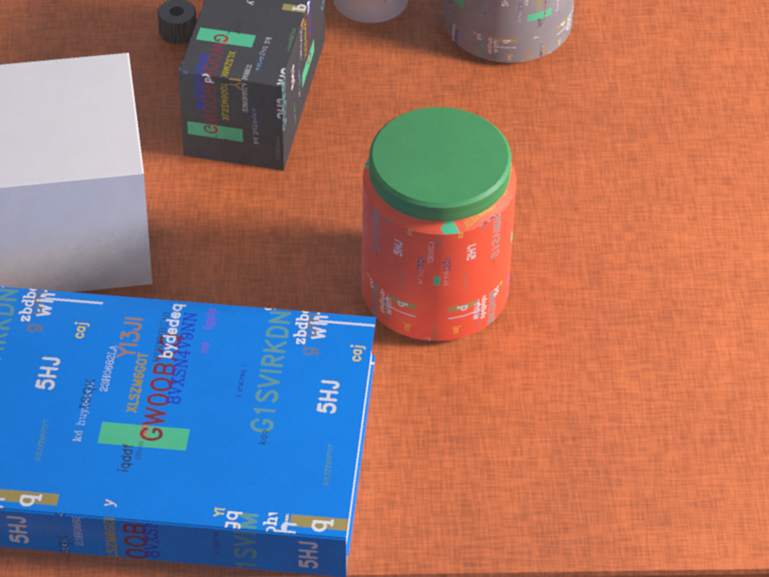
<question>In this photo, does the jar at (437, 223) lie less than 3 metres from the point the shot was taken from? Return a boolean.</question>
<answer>true</answer>
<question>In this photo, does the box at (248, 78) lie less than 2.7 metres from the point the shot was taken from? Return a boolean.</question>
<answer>true</answer>
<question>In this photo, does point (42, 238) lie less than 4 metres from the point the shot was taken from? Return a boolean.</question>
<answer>true</answer>
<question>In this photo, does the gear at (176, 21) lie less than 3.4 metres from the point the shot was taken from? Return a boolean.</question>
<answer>true</answer>
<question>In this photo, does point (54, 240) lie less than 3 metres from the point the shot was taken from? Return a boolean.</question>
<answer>true</answer>
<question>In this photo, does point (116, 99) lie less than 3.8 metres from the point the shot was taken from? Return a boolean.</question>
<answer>true</answer>
